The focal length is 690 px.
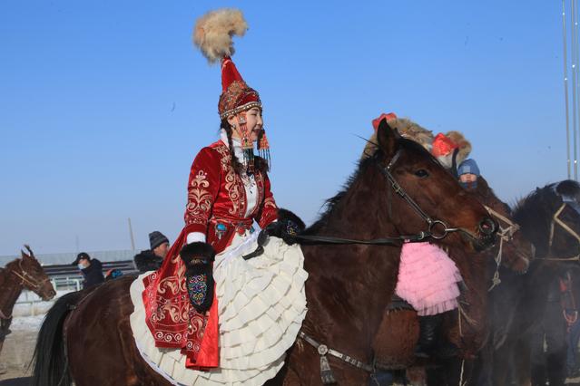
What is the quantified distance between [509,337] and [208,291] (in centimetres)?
511

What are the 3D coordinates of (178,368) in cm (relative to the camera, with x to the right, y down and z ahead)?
(-77, 121, 477)

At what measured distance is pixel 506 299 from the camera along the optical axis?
8411mm

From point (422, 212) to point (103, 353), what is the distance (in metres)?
2.62

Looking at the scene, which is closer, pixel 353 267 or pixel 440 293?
pixel 353 267

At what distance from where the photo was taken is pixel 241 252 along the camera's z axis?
4.88m

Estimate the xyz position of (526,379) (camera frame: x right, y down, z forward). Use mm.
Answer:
(2887, 2273, 8411)

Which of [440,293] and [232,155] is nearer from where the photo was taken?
[232,155]

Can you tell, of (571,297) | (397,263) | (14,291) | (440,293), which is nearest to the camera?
(397,263)

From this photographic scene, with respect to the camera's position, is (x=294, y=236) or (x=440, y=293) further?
(x=440, y=293)

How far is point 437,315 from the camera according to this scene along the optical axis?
7260 millimetres

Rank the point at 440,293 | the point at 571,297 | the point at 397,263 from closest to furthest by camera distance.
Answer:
1. the point at 397,263
2. the point at 440,293
3. the point at 571,297

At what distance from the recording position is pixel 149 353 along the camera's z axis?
487cm

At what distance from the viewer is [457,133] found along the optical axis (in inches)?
364

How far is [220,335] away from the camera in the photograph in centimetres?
462

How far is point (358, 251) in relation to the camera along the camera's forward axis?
4.69 meters

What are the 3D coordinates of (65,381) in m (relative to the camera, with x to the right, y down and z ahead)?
(-1.86, 1.57, 5.74)

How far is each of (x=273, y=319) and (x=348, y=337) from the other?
51 cm

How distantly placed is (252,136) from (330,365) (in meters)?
1.78

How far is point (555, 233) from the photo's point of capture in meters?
8.56

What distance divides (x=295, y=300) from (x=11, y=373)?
409 inches

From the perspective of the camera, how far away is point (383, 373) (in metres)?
12.0

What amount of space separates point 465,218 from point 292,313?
128 cm
